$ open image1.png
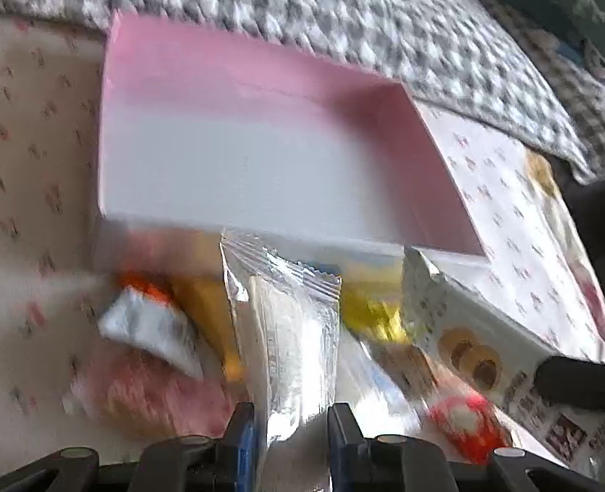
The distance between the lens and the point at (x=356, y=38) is 18.1 inches.
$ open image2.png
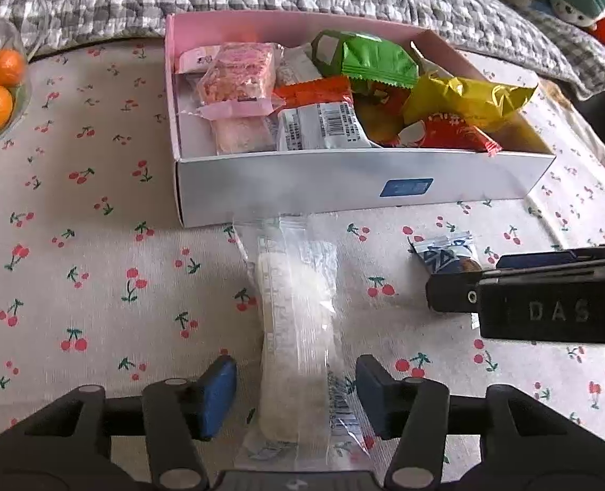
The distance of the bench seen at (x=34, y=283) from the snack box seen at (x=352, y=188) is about 6.9 inches.
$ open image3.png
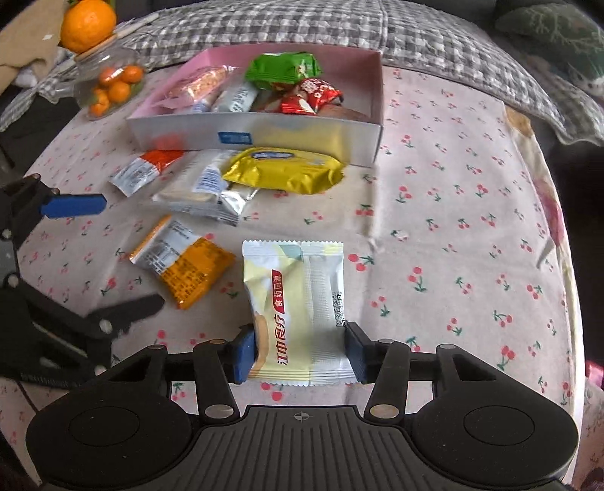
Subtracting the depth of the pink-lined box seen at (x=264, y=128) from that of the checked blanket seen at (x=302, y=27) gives 3.8 inches.
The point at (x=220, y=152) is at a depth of 8.4 inches.
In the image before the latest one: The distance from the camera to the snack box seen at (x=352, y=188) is 8.1 inches.
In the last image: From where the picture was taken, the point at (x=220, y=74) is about 10.3 inches away.
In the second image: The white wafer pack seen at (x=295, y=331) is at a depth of 5.8 inches.
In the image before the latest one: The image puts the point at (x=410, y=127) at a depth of 9.2 inches.
